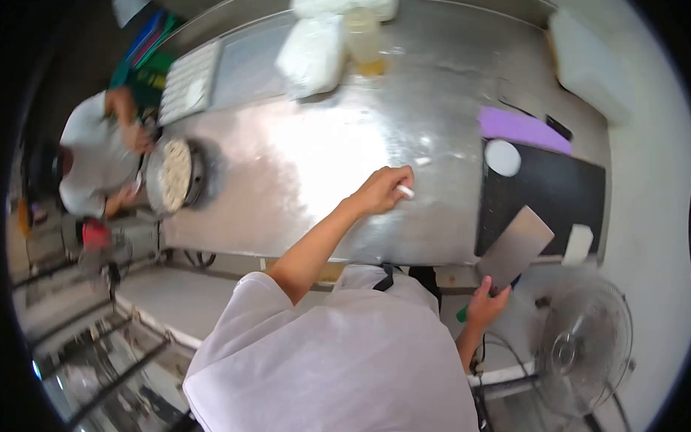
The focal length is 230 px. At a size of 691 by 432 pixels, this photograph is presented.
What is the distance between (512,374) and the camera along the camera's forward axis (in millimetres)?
533

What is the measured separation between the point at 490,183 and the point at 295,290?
0.50 m

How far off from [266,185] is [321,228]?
28.9 centimetres

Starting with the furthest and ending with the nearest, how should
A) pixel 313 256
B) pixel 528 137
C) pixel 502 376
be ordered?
pixel 502 376 > pixel 528 137 > pixel 313 256

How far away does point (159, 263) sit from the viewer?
151.7cm

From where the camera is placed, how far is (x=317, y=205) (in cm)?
59.4

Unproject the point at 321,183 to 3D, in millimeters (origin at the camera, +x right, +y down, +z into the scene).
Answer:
(-64, -84, 589)

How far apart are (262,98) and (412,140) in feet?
1.42

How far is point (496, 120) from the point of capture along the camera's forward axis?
0.46 m

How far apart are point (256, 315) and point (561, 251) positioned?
0.78 m

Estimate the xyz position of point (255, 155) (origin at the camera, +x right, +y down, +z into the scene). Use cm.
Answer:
(-25.9, -17.4, 60.5)

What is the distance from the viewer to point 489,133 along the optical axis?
0.47m

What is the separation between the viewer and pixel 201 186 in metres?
0.66

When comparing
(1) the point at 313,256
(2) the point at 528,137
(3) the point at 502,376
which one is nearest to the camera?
(1) the point at 313,256

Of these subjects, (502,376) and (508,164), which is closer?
(508,164)

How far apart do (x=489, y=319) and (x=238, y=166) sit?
0.78m

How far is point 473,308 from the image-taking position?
401 mm

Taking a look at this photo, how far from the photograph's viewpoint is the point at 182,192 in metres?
0.61

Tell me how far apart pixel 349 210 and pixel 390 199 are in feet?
0.28

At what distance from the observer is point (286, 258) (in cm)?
39.0

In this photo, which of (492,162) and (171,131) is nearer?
(492,162)

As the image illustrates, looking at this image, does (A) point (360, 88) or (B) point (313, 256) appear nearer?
(B) point (313, 256)

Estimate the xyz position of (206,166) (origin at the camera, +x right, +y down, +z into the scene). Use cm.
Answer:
(-46.3, -16.8, 64.6)
